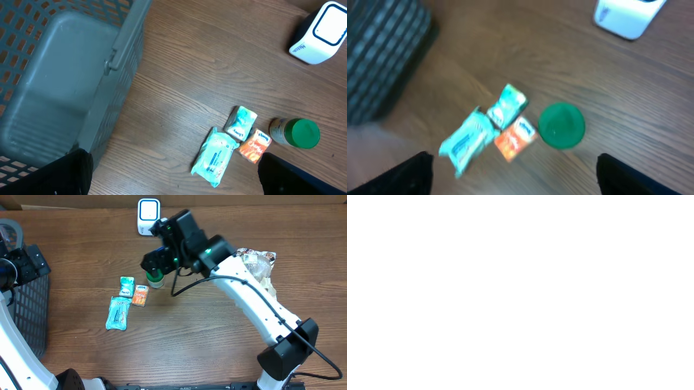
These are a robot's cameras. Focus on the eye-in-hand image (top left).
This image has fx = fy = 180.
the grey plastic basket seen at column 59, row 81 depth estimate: 41 cm.
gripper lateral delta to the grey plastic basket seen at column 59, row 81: Left by 27 cm.
